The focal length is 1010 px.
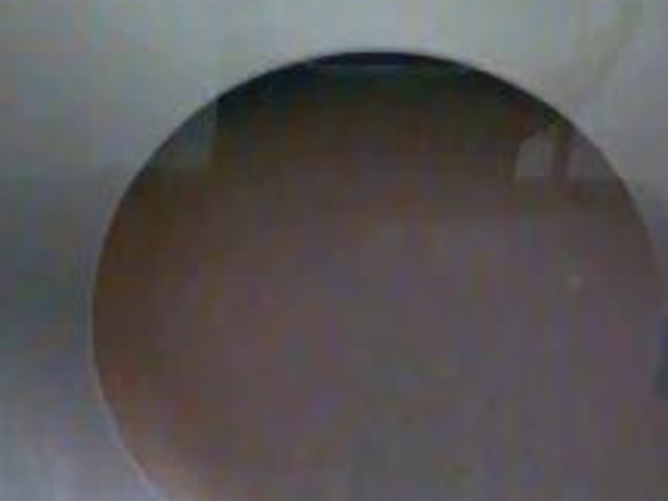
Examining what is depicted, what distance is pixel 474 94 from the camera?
7.5cm

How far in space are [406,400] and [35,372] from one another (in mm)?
30

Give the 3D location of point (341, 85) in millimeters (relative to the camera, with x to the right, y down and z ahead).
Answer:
(1, -12, 75)

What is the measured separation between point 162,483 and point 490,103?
0.136ft

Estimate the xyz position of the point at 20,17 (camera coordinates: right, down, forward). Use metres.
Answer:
(-0.024, -0.018, 0.078)

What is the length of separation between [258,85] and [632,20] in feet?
0.10

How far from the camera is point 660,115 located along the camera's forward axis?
0.252 feet

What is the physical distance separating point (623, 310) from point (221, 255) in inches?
1.27

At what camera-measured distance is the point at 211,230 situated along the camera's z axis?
0.258ft

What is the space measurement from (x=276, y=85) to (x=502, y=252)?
0.071 ft

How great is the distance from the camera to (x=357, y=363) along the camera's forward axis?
0.268 ft

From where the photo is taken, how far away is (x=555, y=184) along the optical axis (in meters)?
0.08

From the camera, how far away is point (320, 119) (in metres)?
0.08

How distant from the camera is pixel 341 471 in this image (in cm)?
8.4

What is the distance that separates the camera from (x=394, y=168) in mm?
77

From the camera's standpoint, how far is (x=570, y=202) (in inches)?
3.05

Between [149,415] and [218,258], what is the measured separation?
0.049ft

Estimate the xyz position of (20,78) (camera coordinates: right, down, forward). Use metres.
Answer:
(-0.024, -0.013, 0.078)
